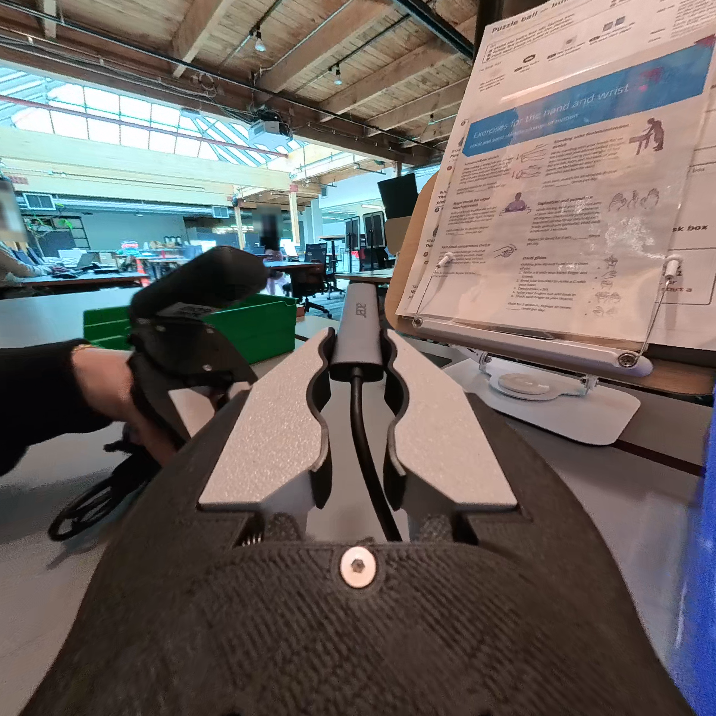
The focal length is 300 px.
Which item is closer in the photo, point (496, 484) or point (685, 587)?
point (496, 484)

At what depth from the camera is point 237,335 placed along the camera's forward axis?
491mm

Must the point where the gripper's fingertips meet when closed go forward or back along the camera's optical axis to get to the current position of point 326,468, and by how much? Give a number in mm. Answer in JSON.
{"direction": "back", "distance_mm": 77}

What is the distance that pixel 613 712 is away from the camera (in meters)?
0.037

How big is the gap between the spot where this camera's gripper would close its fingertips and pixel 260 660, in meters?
0.126

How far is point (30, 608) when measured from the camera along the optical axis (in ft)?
0.561

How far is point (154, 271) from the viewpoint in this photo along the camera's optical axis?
4.775 meters

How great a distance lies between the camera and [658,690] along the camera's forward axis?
0.041m

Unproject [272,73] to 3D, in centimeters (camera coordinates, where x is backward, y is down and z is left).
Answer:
(-445.6, -422.3, 127.0)

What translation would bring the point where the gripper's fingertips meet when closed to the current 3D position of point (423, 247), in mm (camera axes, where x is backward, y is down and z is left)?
(-244, -131, -86)

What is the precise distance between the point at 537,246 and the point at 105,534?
0.445 meters

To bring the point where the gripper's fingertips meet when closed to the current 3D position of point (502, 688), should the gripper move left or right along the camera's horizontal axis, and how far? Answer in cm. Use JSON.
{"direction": "right", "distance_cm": 1.8}

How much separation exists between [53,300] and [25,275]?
2016 millimetres

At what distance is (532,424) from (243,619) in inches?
14.27

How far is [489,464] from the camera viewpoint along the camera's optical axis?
7.1 cm

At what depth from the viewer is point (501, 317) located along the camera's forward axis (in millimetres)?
304

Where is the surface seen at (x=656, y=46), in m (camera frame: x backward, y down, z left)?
(-0.276, -0.286, -0.275)

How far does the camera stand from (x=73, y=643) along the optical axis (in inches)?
1.76

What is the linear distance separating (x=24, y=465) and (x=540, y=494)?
42.7cm

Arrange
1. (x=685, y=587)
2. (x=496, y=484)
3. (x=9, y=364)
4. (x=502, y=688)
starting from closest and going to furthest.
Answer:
1. (x=502, y=688)
2. (x=496, y=484)
3. (x=685, y=587)
4. (x=9, y=364)

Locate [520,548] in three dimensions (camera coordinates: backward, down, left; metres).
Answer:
(-0.056, 0.035, -0.030)

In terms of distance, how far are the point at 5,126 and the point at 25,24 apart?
6.459 feet

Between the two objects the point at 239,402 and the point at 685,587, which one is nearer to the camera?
the point at 239,402

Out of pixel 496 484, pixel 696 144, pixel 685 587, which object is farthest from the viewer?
pixel 696 144

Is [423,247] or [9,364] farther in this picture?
[423,247]

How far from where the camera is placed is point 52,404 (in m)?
0.228

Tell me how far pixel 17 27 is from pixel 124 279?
3.510 m
